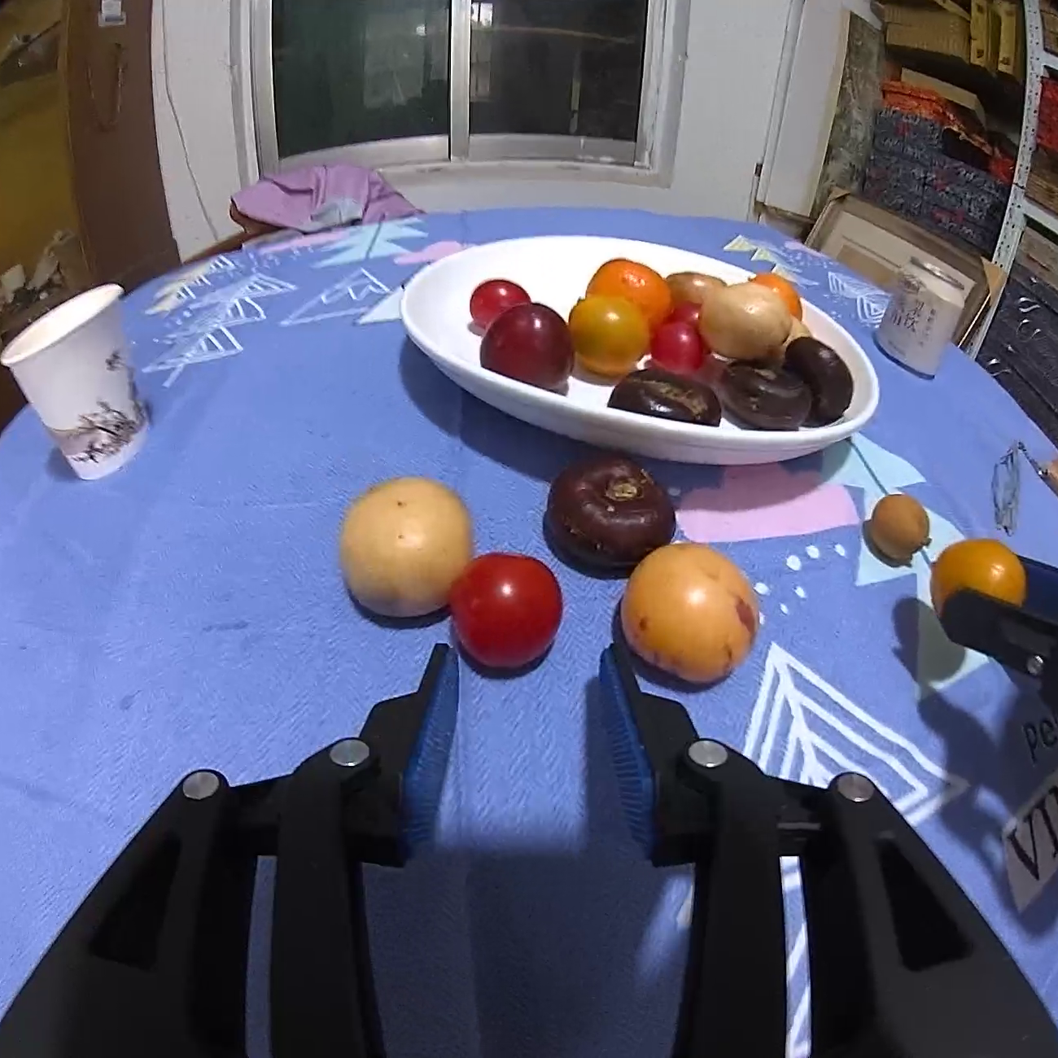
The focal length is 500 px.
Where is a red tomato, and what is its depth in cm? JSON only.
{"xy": [504, 609], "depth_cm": 12.5}
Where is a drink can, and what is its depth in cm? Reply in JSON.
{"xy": [920, 318], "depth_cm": 27.3}
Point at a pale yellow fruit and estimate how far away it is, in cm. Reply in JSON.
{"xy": [405, 544], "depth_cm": 13.3}
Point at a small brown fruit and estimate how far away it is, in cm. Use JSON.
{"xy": [899, 526], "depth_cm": 15.8}
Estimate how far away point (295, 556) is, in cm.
16.1
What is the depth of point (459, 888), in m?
0.096
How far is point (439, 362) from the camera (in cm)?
18.2
